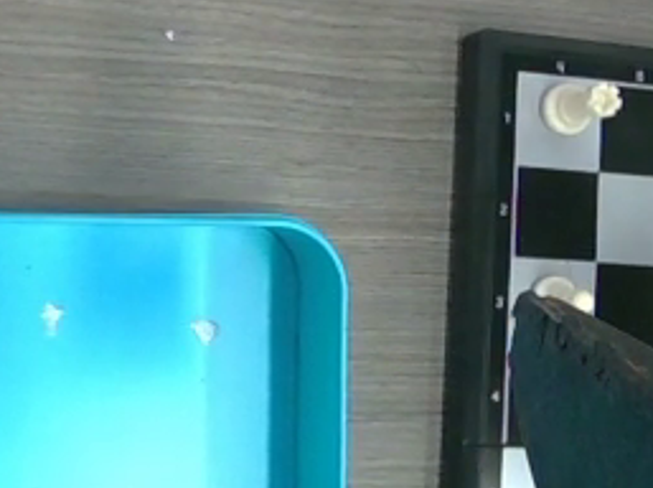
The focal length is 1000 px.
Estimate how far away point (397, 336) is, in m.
0.346
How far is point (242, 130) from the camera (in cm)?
33.8
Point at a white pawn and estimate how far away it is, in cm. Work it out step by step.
Pixel: (572, 105)
Endpoints: (542, 108), (618, 108)
Span in pixels = 618 - 542 = 76 px
Actual span ≈ 2.5 cm
Depth = focal length * actual span / span in pixels = 1000 * 2.5 / 76 = 32.9 cm
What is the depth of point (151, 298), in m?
0.326
